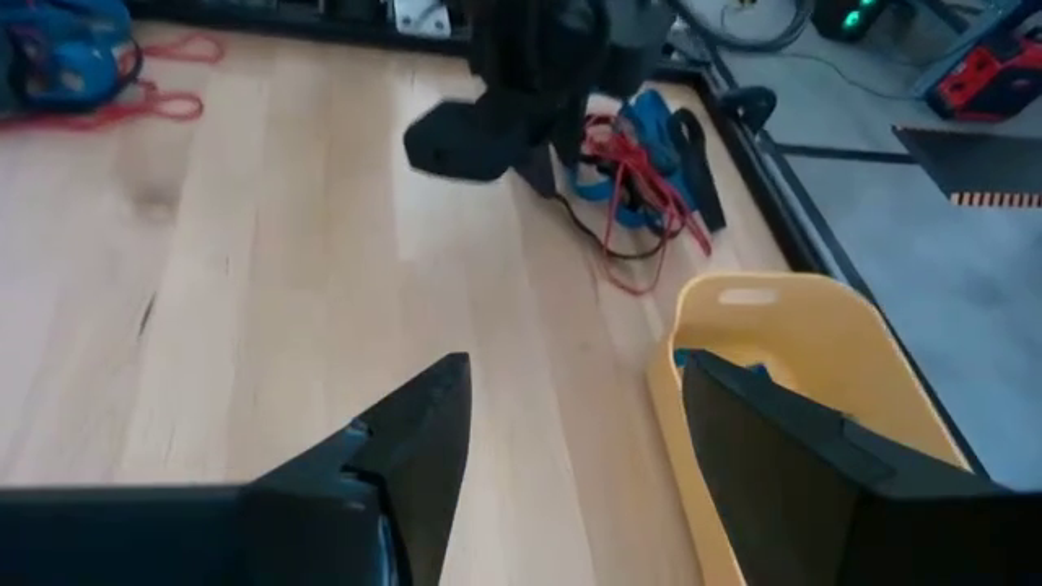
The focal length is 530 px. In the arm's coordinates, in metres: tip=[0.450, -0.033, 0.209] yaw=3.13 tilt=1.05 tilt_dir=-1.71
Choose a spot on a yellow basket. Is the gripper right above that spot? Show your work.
Yellow basket: at (800, 375)
Where the gripper would land: (447, 574)
Gap right in the image ≈ 0.237 m
Gap up in the image ≈ 0.135 m
Image right, in the arm's axes = (cos(yaw), sin(yaw)) = (cos(3.13), sin(3.13)) = (-1.000, 0.012)
Image up, in the arm's axes = (-sin(yaw), cos(yaw)) = (-0.012, -1.000)
Move = gap right × image right + gap up × image up = 0.237 × (-1.000, 0.012) + 0.135 × (-0.012, -1.000) = (-0.239, -0.132) m
Target = tip + move = (0.450, -0.033) + (-0.239, -0.132) = (0.211, -0.165) m
Distance to move = √((-0.239)² + (-0.132)²) = 0.273 m
Lined up (within 0.02 m)? 0.273 ≥ 0.02, so no
